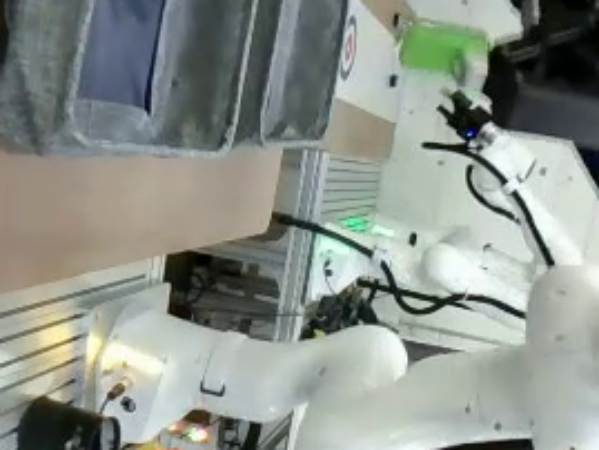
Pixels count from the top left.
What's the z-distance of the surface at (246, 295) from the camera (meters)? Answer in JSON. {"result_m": 2.322}
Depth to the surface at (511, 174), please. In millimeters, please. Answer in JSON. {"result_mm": 2141}
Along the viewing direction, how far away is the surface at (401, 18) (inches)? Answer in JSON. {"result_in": 115.6}
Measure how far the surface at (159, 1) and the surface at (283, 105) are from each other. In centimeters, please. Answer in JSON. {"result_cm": 39.6}
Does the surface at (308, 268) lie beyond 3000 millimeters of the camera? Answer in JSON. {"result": false}
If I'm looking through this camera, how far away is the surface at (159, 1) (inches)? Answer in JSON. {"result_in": 28.6}
